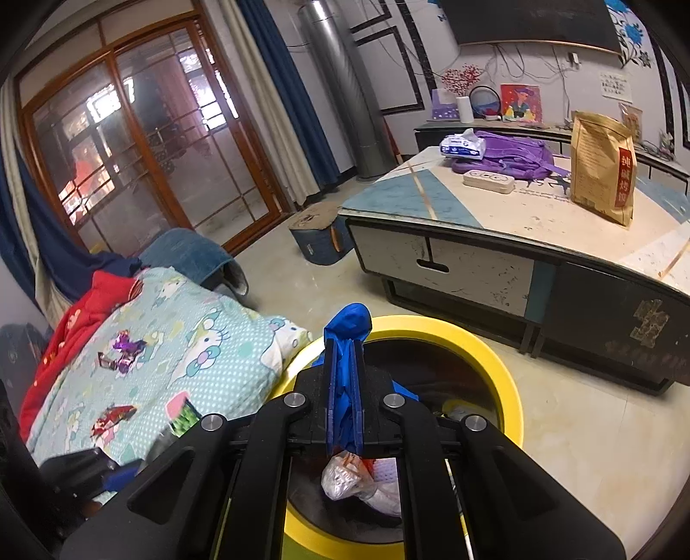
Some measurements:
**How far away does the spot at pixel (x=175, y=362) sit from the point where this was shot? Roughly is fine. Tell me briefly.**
Depth: 29 centimeters.

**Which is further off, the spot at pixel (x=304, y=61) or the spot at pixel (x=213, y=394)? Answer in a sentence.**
The spot at pixel (x=304, y=61) sits farther back.

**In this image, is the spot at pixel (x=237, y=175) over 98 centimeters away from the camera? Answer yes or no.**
Yes.

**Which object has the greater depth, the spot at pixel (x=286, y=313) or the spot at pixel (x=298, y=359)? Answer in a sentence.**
The spot at pixel (x=286, y=313) is more distant.

